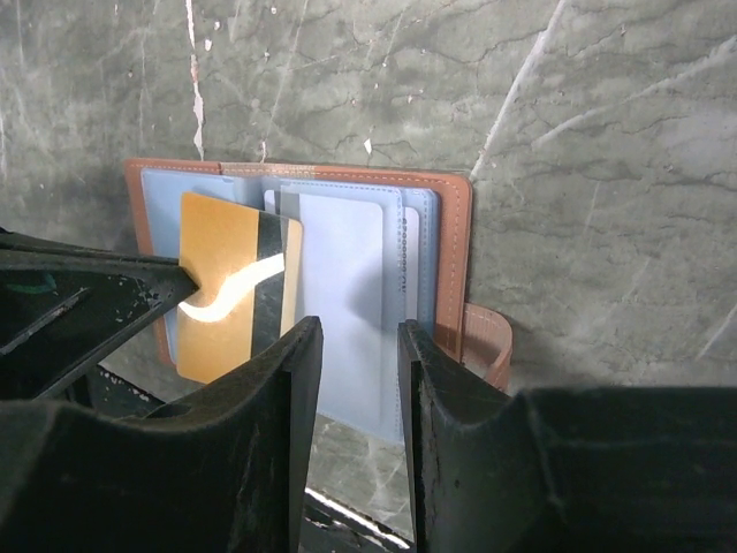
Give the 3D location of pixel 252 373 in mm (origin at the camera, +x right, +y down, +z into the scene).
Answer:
(-27, 22, 97)

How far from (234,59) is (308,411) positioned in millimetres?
133

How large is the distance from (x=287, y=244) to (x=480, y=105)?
0.082m

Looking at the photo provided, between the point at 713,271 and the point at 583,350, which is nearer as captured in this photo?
the point at 713,271

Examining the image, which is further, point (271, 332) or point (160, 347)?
point (160, 347)

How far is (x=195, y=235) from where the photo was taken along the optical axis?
0.595 ft

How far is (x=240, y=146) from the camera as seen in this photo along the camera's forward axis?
18.1 centimetres

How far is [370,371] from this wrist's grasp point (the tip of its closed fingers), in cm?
2.6

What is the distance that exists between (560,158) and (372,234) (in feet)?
0.201

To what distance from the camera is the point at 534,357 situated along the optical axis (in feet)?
0.466

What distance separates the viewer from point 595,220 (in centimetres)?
12.2

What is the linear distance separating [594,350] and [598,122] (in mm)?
64

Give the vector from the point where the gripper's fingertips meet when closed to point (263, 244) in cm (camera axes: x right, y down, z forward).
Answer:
(-4.0, -2.8, 2.1)

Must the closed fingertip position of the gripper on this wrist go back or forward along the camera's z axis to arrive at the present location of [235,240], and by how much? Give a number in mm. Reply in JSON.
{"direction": "forward", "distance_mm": 25}

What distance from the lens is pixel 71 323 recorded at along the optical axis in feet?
0.576

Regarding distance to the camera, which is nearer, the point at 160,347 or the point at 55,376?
the point at 55,376

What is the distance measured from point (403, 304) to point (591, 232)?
61 millimetres

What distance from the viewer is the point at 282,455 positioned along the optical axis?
0.083 m

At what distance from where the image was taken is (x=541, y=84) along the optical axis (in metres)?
0.119

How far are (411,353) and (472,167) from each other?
6.0 cm

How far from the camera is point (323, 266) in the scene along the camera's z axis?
16.4cm

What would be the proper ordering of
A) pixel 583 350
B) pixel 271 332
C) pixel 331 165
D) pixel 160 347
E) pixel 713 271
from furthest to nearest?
pixel 160 347 → pixel 271 332 → pixel 331 165 → pixel 583 350 → pixel 713 271

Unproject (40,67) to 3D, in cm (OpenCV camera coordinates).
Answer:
(-17.9, -10.9, 23.8)

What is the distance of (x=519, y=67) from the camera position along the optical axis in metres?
0.121

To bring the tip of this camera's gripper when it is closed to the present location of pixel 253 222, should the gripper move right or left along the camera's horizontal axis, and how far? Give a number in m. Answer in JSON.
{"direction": "left", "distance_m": 0.043}

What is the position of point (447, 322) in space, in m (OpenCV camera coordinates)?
(0.023, 0.016, 0.149)

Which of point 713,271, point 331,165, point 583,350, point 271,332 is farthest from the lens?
point 271,332
